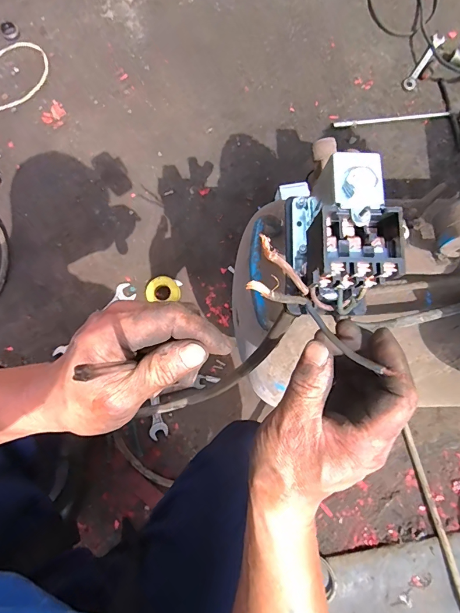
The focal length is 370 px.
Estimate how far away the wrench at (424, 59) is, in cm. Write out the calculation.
Edges: (440, 36), (405, 90)
Real size parallel to the image plane ≈ 16.8 cm
Size in pixels = √((440 − 405)² + (90 − 36)²) = 64 px
Distance from the camera = focal length × real size ÷ size in pixels = 370 × 16.8 ÷ 64 = 97.1 cm
